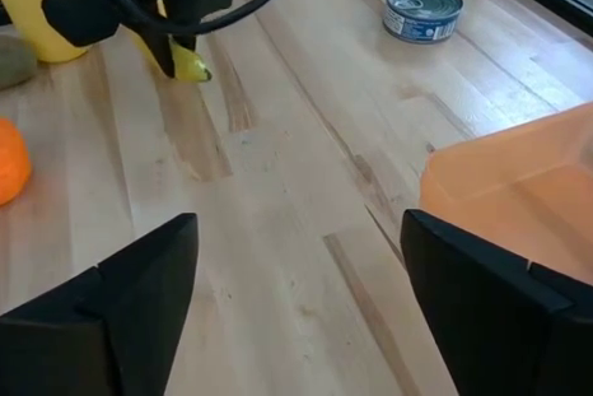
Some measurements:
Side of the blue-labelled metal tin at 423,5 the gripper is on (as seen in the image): left
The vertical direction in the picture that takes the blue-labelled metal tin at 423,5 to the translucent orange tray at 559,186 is down.
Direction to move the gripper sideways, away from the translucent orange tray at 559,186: left.
